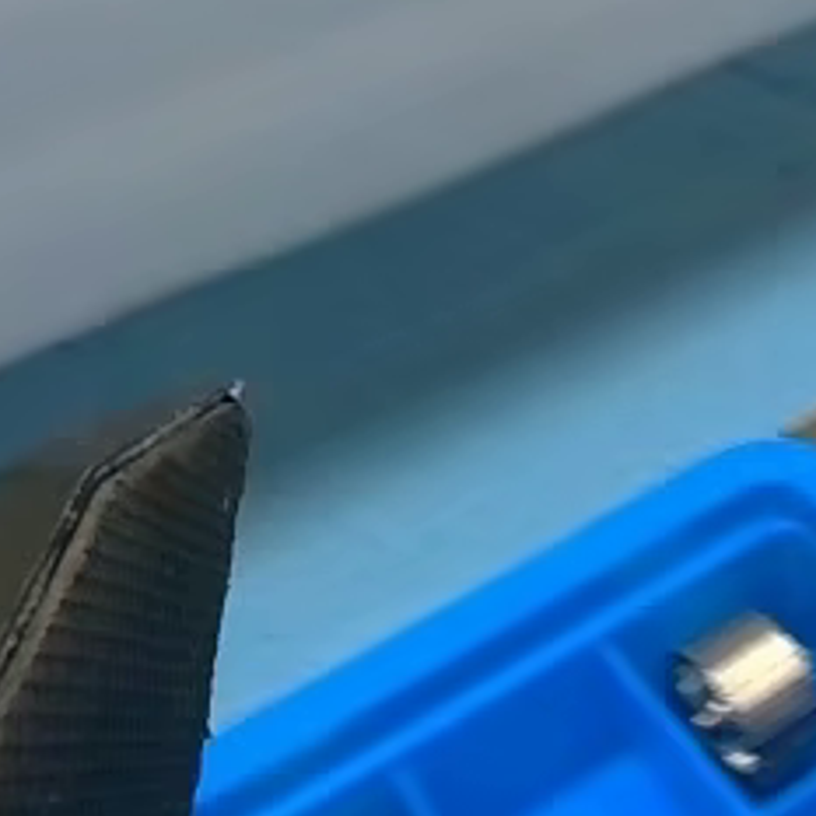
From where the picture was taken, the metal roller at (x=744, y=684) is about 29.5 centimetres away.
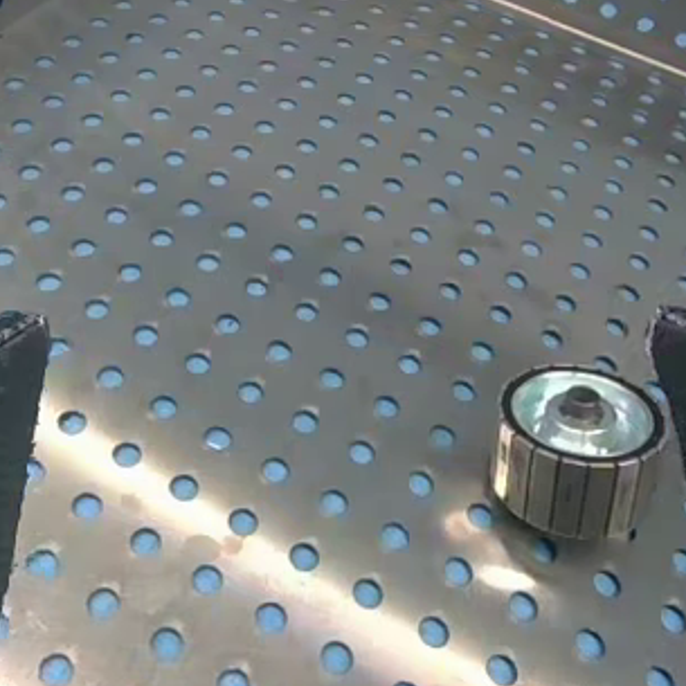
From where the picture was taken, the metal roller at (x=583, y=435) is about 20.5 centimetres away.
